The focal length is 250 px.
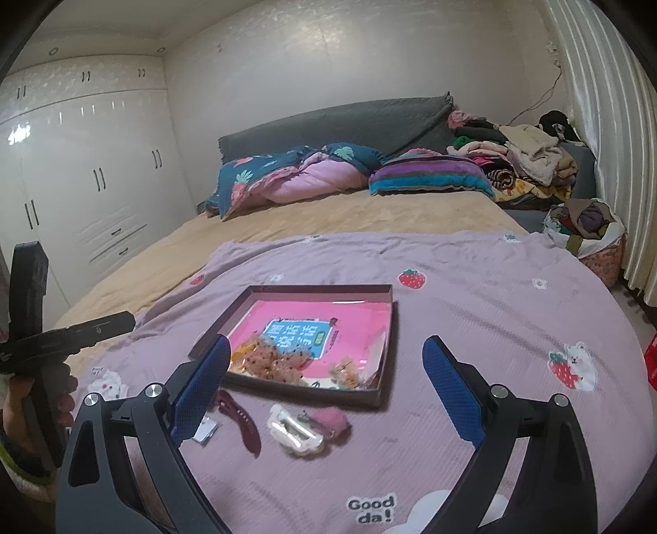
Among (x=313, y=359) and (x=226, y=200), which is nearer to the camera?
(x=313, y=359)

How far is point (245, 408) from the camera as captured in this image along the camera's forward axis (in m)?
0.296

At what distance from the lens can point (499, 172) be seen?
46.89 inches

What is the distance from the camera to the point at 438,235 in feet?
2.185

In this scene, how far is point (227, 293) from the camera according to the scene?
57.2cm

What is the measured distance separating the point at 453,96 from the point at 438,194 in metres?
1.351

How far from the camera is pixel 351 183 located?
1.343 metres

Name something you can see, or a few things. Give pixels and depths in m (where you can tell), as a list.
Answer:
- purple strawberry blanket (472,312): 0.364 m
- pink fluffy clip (333,421): 0.237 m
- striped pillow (427,177): 1.074 m
- white wardrobe (82,173)

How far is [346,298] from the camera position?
1.564 feet

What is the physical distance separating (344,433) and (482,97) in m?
2.432

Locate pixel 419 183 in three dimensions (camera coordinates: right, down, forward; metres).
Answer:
(0.445, -0.411, 1.094)

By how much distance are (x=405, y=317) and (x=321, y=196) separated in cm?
111.8

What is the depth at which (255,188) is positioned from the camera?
131.2cm

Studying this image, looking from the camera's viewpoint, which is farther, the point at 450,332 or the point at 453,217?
the point at 453,217

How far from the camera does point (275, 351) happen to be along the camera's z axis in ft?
1.155

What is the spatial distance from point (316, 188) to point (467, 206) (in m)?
0.795

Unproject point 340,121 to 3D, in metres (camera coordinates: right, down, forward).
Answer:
(0.116, -1.238, 1.846)

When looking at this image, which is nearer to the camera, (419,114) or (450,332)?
(450,332)
